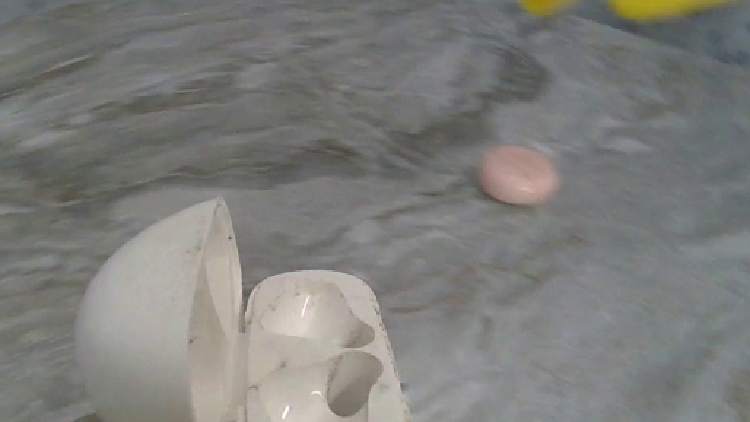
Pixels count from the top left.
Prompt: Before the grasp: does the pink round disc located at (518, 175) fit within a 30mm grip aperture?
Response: no

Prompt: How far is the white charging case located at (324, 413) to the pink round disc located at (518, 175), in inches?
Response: 12.6in

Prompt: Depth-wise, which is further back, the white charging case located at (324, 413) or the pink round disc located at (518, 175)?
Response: the pink round disc

